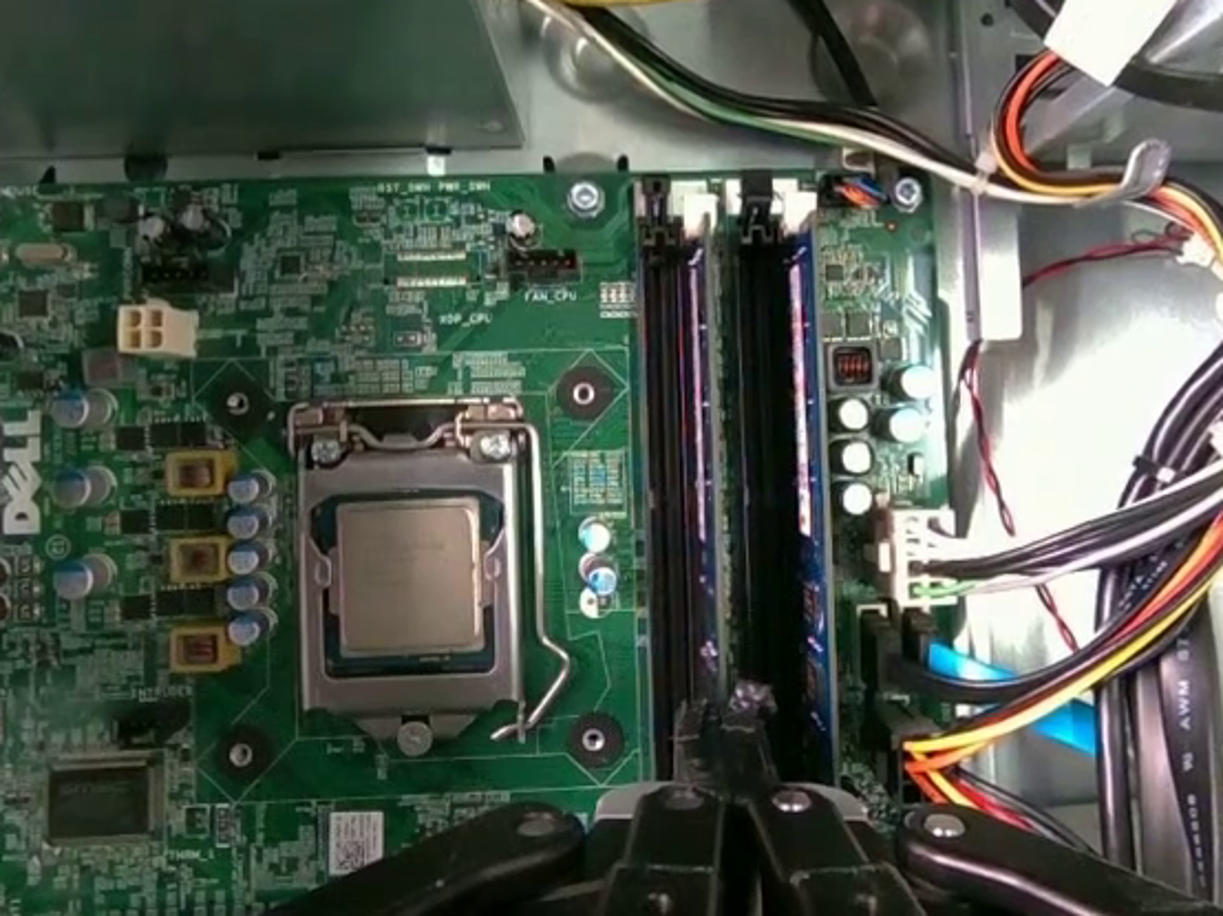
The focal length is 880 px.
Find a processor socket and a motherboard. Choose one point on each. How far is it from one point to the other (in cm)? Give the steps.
Processor socket: pixel (407, 581), depth ~ 18.3 cm
Motherboard: pixel (402, 299), depth ~ 19.2 cm
Offset across the image ~ 6.0 cm
Depth offset = 19.2 - 18.3 = 0.9 cm
Total distance = sqrt(offset across the image**2 + depth offset**2) = sqrt(6.0**2 + 0.9**2) = 6.1 cm
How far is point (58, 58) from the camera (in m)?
0.150
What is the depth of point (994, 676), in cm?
15.8
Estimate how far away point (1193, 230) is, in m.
0.176
